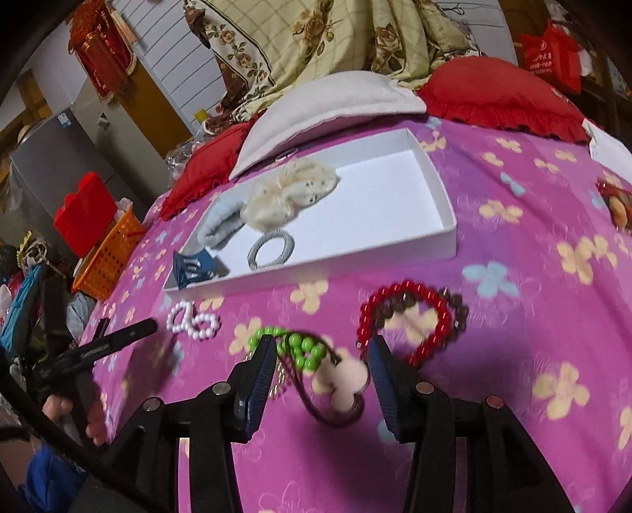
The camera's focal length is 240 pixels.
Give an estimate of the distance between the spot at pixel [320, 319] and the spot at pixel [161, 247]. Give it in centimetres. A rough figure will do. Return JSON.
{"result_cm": 48}
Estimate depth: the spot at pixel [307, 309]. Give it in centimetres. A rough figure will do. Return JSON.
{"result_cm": 20}
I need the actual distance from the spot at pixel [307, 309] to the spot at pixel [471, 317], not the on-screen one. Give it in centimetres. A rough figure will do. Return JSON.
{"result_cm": 13}
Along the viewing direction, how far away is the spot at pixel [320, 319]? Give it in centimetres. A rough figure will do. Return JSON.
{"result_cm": 19}
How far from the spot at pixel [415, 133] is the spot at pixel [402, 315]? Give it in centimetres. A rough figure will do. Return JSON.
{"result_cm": 31}
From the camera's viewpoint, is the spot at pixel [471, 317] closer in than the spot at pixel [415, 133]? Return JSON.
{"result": true}
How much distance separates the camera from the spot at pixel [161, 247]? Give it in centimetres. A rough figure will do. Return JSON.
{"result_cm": 48}
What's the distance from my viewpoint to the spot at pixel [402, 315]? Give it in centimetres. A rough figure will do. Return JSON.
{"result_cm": 16}
